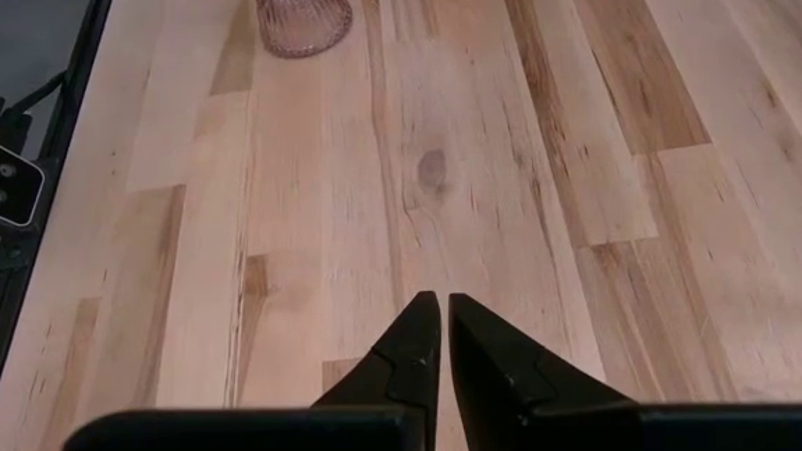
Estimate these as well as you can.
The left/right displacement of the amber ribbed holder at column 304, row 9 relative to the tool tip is 80 mm left.
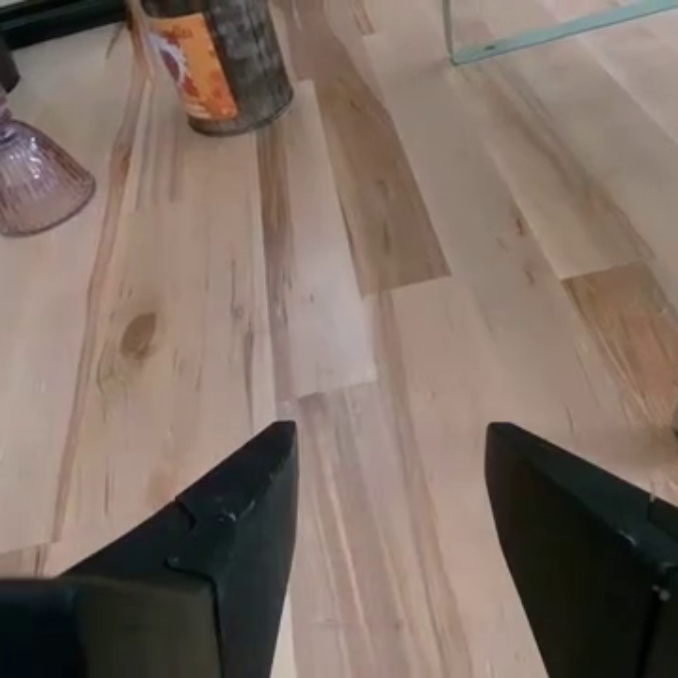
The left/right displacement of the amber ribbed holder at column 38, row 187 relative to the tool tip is 200 mm left.
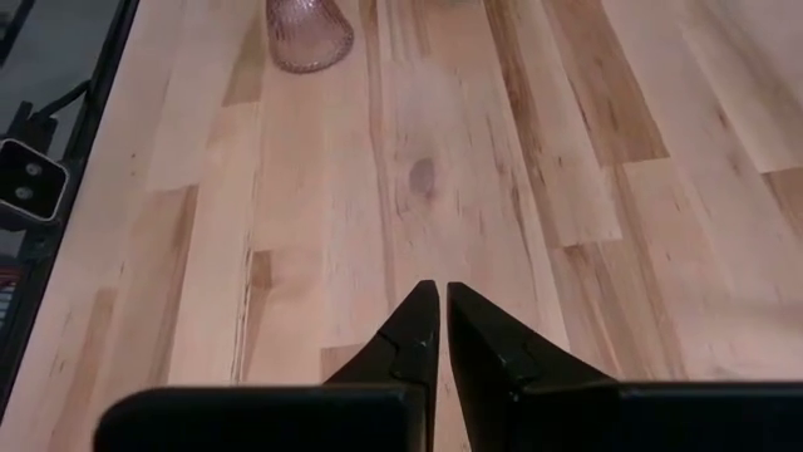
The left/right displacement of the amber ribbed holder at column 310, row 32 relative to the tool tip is 86 mm left.
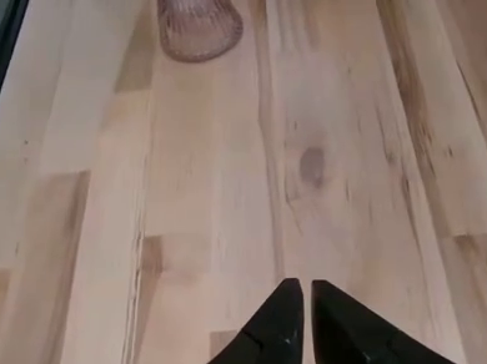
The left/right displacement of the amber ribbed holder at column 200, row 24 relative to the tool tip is 71 mm left.
